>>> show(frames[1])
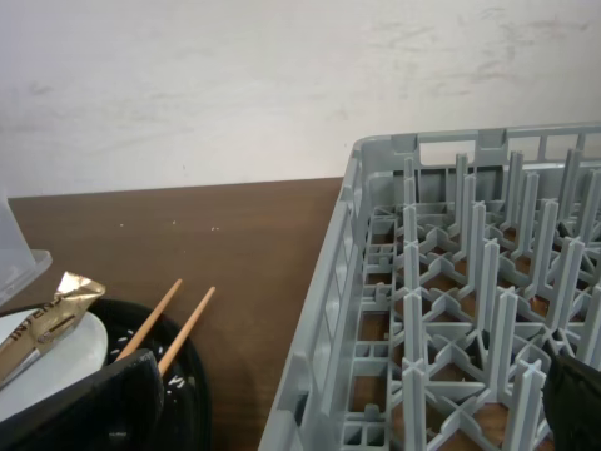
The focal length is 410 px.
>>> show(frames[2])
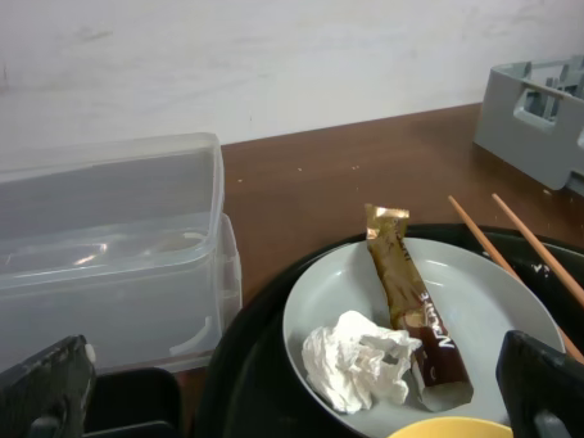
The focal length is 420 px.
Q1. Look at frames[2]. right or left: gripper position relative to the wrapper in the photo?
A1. Left

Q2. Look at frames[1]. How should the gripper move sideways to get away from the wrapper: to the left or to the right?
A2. Right

